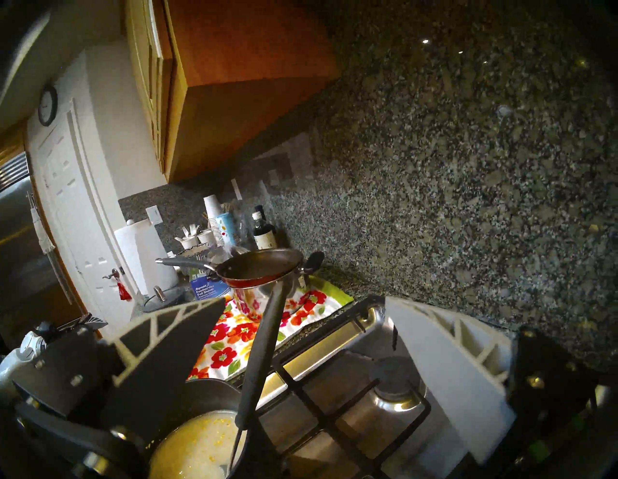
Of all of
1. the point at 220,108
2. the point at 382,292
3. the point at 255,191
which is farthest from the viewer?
the point at 255,191

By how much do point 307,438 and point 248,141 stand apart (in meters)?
0.890

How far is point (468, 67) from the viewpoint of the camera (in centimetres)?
24.3

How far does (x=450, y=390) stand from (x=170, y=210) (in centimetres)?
167.3

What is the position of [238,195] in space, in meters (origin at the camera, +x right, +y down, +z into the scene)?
(-0.348, -0.218, 1.212)

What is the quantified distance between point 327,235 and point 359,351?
0.344m

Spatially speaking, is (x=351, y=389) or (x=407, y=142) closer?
(x=351, y=389)

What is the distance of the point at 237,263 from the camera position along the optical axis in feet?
2.080

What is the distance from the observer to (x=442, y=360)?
0.071 metres

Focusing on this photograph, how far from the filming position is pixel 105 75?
1138mm

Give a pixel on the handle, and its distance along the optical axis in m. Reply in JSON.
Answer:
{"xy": [264, 351], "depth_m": 0.185}

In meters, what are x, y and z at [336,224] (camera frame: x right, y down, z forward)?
(0.081, -0.034, 0.604)

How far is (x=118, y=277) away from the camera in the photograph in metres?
1.465

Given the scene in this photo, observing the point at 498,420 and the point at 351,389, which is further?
the point at 351,389

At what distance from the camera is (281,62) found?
0.354 metres

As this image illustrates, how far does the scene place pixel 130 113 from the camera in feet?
4.146

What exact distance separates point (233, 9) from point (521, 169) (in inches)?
18.53

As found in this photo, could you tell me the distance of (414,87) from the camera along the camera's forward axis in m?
0.314
